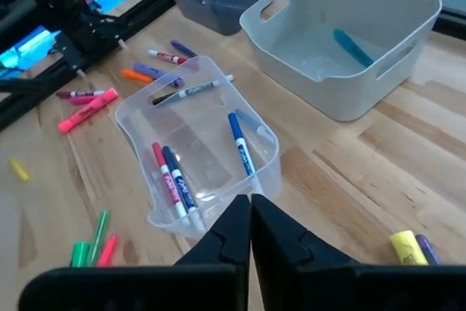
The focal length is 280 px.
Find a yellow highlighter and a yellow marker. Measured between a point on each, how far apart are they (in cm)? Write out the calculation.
Yellow highlighter: pixel (404, 242), depth ≈ 23.8 cm
Yellow marker: pixel (17, 168), depth ≈ 48.9 cm
Difference across the image ≈ 51.9 cm
Depth difference = 48.9 - 23.8 = 25.1 cm
Total distance = √(difference across the image² + depth difference²) = √(51.9² + 25.1²) = 57.7 cm
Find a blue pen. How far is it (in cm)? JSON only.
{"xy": [236, 130], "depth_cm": 36.3}
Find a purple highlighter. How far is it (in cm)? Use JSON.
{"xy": [142, 68], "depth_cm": 51.6}
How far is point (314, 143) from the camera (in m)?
0.33
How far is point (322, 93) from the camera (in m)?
0.31
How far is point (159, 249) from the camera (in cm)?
32.5
